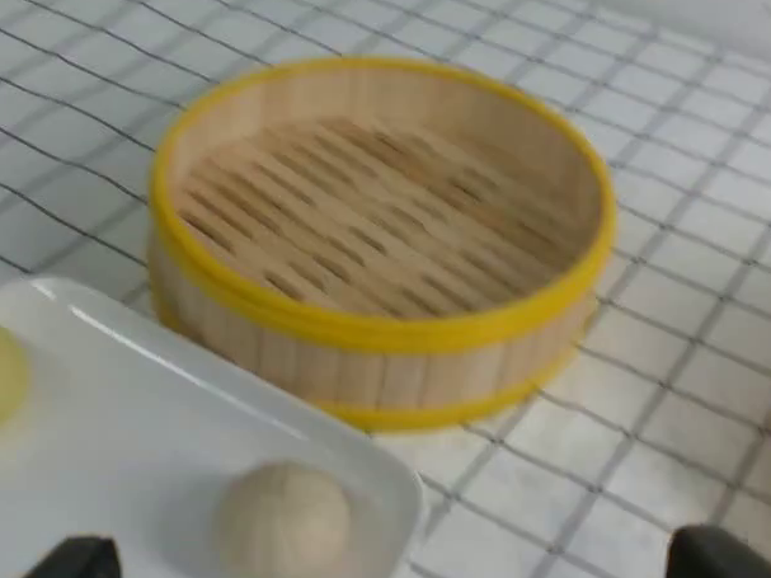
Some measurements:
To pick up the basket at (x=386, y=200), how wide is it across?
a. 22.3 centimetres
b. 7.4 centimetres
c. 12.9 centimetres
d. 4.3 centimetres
a
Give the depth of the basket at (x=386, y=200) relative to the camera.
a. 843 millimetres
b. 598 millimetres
b
